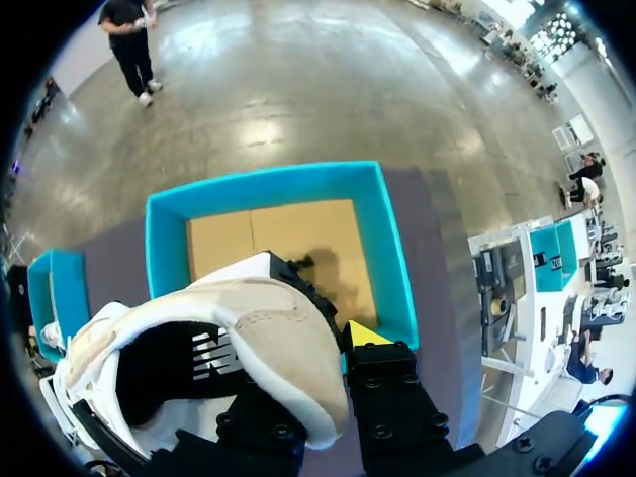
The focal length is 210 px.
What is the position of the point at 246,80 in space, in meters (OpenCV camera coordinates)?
(-0.667, -1.404, 1.431)

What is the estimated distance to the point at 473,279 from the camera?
1.497 feet

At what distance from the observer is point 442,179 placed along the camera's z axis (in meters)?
0.498

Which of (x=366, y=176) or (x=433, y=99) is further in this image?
(x=433, y=99)

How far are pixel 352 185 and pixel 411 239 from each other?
191 millimetres

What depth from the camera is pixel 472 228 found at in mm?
1446

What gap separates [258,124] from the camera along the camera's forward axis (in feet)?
4.419

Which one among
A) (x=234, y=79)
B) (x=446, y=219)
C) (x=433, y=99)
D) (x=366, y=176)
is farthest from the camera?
(x=433, y=99)

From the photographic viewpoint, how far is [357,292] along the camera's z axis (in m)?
0.402

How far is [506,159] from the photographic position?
1789 mm

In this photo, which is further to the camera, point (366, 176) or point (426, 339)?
point (426, 339)

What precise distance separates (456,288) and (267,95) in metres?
1.793

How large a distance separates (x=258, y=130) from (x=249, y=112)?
221mm

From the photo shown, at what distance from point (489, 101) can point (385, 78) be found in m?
2.220

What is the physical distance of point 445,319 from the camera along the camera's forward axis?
1.380 feet

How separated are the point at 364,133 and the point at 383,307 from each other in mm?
1452

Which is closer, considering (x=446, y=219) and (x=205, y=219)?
(x=205, y=219)

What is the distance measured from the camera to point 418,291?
42.5 cm

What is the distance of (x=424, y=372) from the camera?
0.388 meters

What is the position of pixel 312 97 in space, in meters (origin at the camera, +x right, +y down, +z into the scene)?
(-0.062, -1.153, 1.467)

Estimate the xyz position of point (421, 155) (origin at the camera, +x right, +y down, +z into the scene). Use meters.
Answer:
(0.834, -0.696, 1.507)

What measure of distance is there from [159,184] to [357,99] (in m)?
1.698

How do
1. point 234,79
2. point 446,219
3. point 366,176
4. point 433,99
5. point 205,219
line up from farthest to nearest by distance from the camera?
point 433,99 > point 234,79 > point 446,219 > point 205,219 > point 366,176
